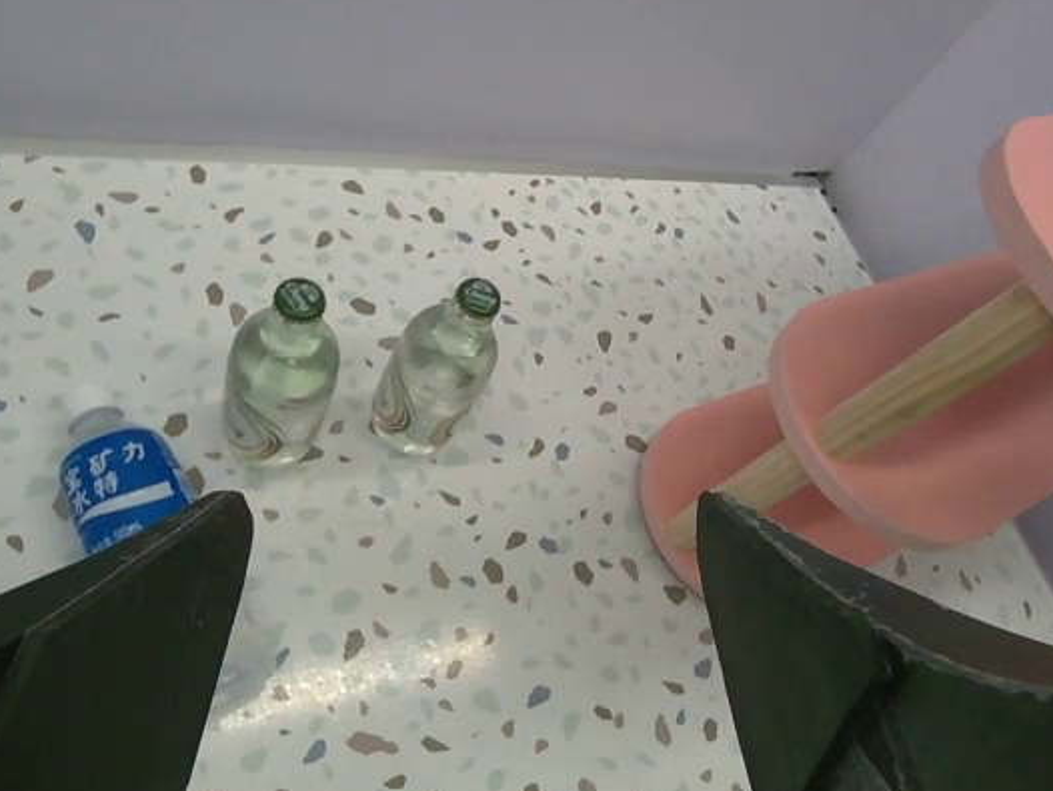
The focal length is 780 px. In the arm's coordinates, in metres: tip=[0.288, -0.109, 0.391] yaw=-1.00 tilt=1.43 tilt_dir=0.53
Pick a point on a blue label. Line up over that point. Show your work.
Blue label: at (125, 481)
Where the gripper would land: (265, 763)
Offset right in the picture: about -0.105 m
Offset up in the picture: about 0.131 m
Picture right, in the arm's axes = (cos(yaw), sin(yaw)) = (cos(-1.00), sin(-1.00)) = (0.540, -0.841)
Picture up, in the arm's axes = (-sin(yaw), cos(yaw)) = (0.841, 0.540)
Move = offset right * picture right + offset up * picture up = -0.105 * (0.540, -0.841) + 0.131 * (0.841, 0.540) = (0.053, 0.159) m
Goal = tip + move = (0.288, -0.109) + (0.053, 0.159) = (0.341, 0.050) m
Distance to move = sqrt(0.053^2 + 0.159^2) = 0.168 m
Lined up before moving (within 0.02 m)? 0.168 >= 0.02, so no
